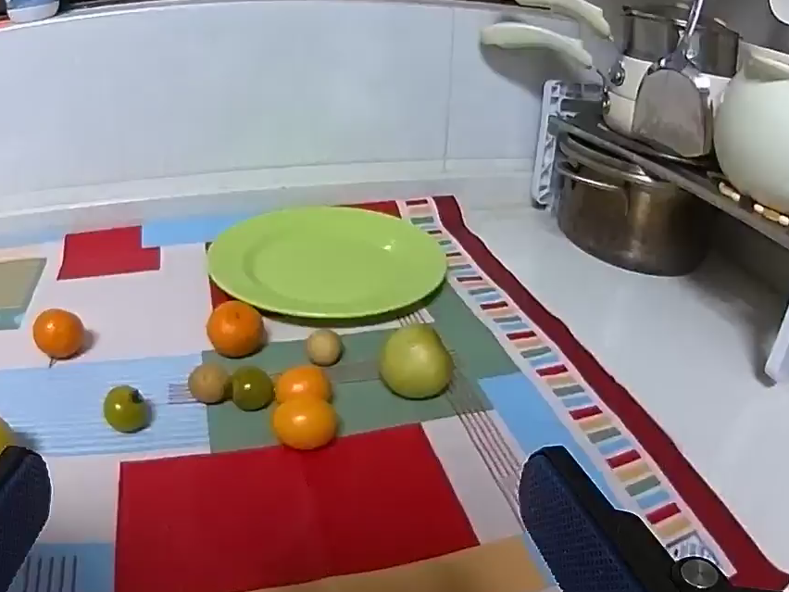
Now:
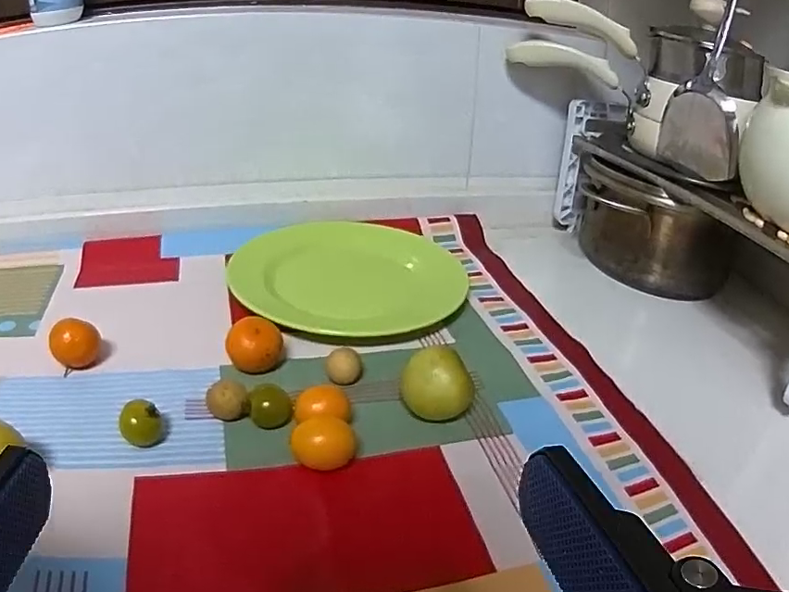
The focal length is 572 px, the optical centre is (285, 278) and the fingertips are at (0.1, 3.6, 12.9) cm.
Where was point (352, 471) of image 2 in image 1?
[334, 449]
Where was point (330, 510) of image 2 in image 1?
[313, 489]
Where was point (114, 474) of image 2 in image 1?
[100, 460]
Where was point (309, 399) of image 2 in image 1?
[290, 380]
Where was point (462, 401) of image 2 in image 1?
[442, 378]
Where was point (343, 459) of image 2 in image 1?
[324, 438]
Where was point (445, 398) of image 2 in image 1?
[425, 375]
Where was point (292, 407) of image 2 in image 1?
[273, 388]
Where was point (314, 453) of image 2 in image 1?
[296, 433]
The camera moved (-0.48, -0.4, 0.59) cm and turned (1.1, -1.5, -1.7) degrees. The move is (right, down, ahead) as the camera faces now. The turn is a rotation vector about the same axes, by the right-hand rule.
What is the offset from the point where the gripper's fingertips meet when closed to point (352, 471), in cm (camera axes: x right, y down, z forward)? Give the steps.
Match in image 1: (334, 449)
Lens distortion: small
With the camera's turn undone = (334, 449) rotated by (-1.1, 1.5, 1.7) degrees = (344, 463)
Shift in x = 344 - 352 = -8 px, too small to triangulate
Depth ≈ 32.5 cm
Right of the camera ≈ 4.0 cm
Down from the camera ≈ 11.4 cm
From the fingertips = (right, down, depth) - fingertips = (4.0, 11.4, 32.5) - (0.1, 3.6, 12.9) = (3.9, 7.8, 19.6) cm
Between the fingers? no
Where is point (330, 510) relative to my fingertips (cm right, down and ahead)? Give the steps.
Match in image 1: (313, 489)
Lens distortion: small
With the camera's turn undone = (313, 489) rotated by (-1.1, 1.5, 1.7) degrees = (322, 503)
Shift in x = 322 - 330 = -8 px, too small to triangulate
Depth ≈ 29.7 cm
Right of the camera ≈ 2.4 cm
Down from the camera ≈ 12.8 cm
From the fingertips = (right, down, depth) - fingertips = (2.4, 12.8, 29.7) - (0.1, 3.6, 12.9) = (2.3, 9.2, 16.8) cm
Between the fingers? no
